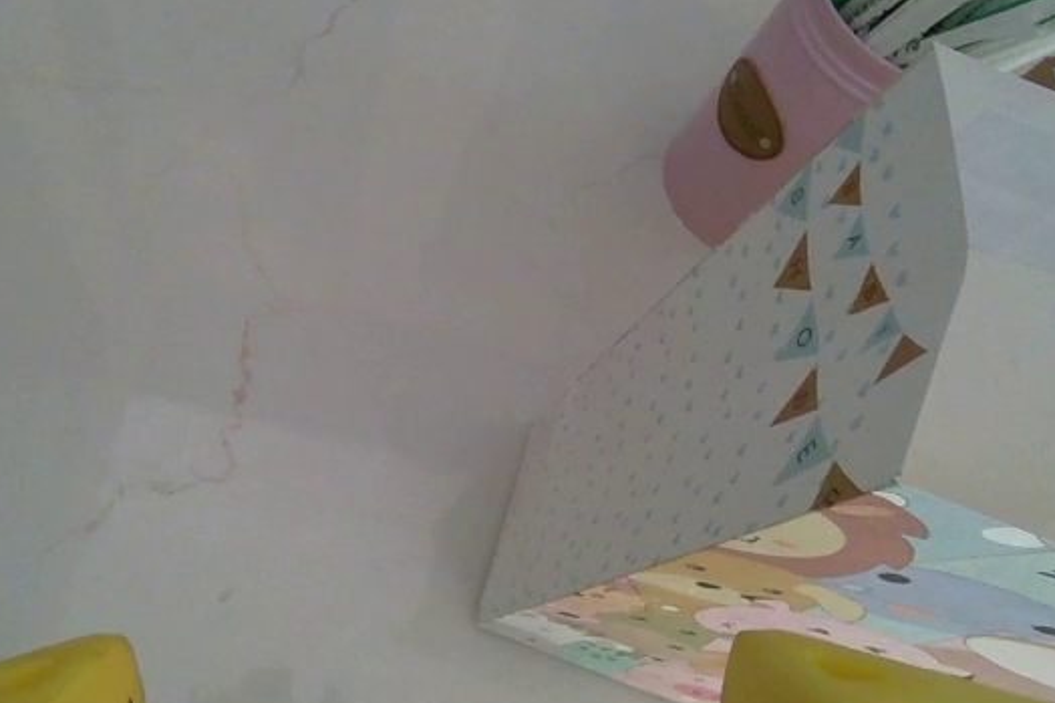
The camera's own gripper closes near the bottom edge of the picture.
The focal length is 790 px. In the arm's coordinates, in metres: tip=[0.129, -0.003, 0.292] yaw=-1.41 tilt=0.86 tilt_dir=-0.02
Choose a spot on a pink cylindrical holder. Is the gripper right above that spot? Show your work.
Pink cylindrical holder: at (806, 75)
Spot straight below the gripper: (305, 696)
Offset right in the picture ≈ 0.215 m
Offset up in the picture ≈ 0.271 m
Picture right, in the arm's axes = (cos(yaw), sin(yaw)) = (cos(-1.41), sin(-1.41)) = (0.160, -0.987)
Picture up, in the arm's axes = (-sin(yaw), cos(yaw)) = (0.987, 0.160)
Move = offset right * picture right + offset up * picture up = 0.215 * (0.160, -0.987) + 0.271 * (0.987, 0.160) = (0.302, -0.169) m
New position = tip + move = (0.129, -0.003) + (0.302, -0.169) = (0.431, -0.172) m
Distance to move = sqrt(0.302^2 + (-0.169)^2) = 0.346 m
Lined up (within 0.02 m)? 0.346 >= 0.02, so no
